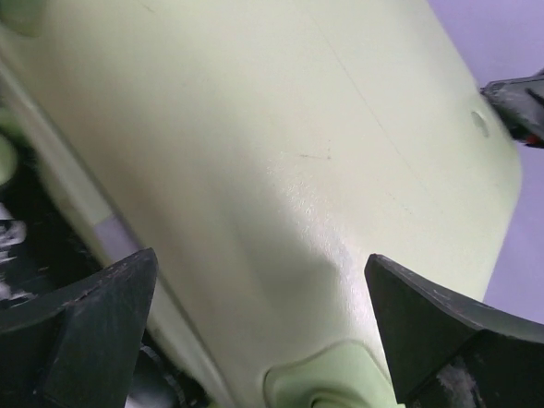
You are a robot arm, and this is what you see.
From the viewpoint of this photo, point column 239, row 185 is 0.163 m away.
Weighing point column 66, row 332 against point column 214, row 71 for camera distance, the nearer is point column 66, row 332.
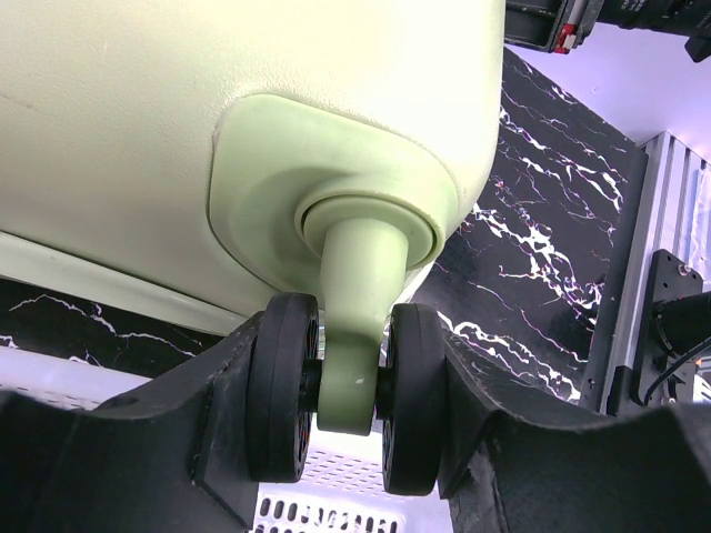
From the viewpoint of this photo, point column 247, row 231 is 0.136 m away.
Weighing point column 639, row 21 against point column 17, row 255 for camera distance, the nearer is point column 17, row 255.
